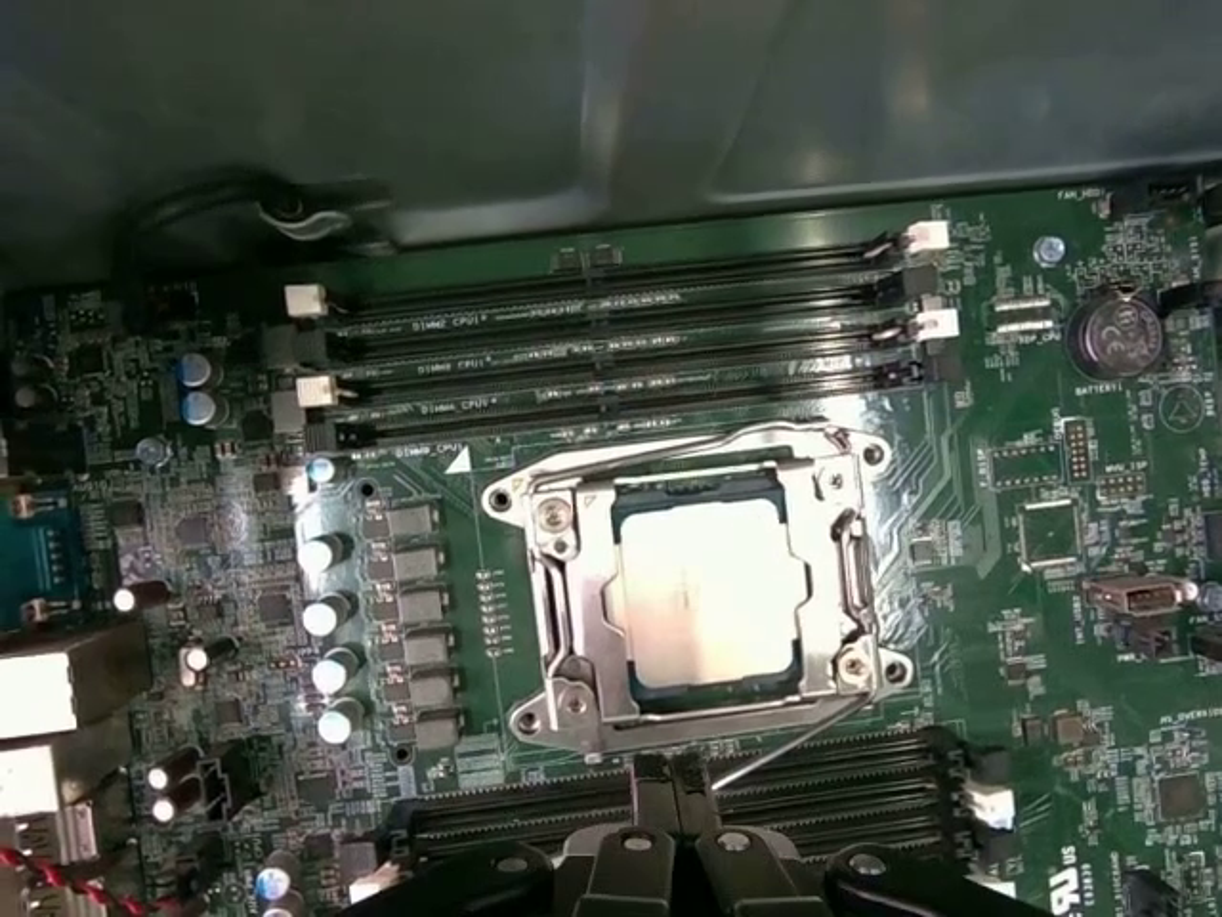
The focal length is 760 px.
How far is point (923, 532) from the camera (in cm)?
19.2
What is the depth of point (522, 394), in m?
0.18
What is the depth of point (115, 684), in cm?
16.9
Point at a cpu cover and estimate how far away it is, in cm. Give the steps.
Pixel: (573, 593)
Edges: (535, 615), (872, 574)
Size in the image = sqrt((872 - 535)^2 + (615 - 574)^2) = 339 px
True size ≈ 8.3 cm
Depth = focal length * true size / size in the image = 760 * 8.3 / 339 = 18.6 cm
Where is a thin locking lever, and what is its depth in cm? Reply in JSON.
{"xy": [753, 765], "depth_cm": 18.8}
